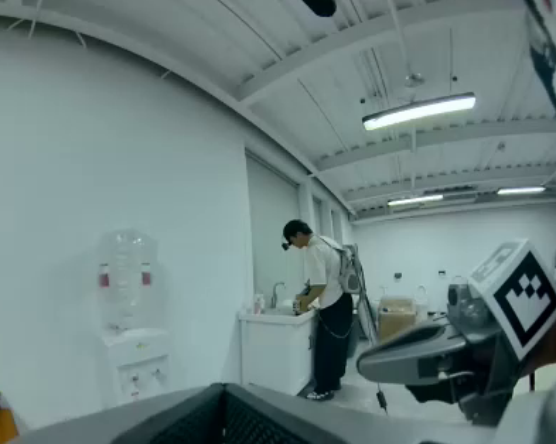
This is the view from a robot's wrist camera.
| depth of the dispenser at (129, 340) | 0.61 meters |
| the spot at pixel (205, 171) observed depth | 1.64 meters |
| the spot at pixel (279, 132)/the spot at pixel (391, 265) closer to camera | the spot at pixel (279, 132) |
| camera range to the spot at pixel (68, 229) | 0.71 meters |
